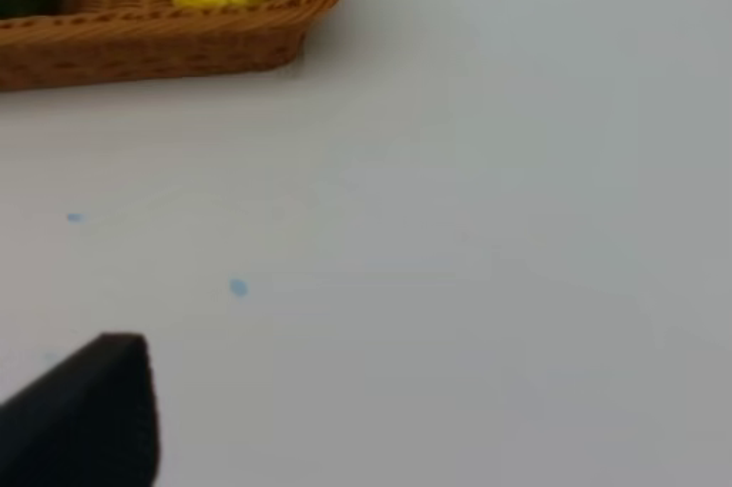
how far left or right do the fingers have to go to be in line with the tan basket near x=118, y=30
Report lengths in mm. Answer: 185 mm left
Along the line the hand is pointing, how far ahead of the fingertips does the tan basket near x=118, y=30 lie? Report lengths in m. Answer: 0.359 m
